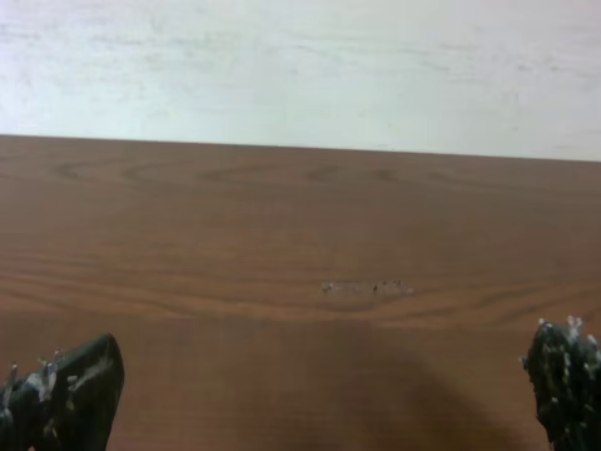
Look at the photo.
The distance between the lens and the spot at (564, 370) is 7.9 cm.
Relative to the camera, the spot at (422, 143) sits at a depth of 60.4 cm.
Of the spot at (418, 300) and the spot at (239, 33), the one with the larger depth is the spot at (239, 33).
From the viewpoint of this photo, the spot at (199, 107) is 59.1 cm away.
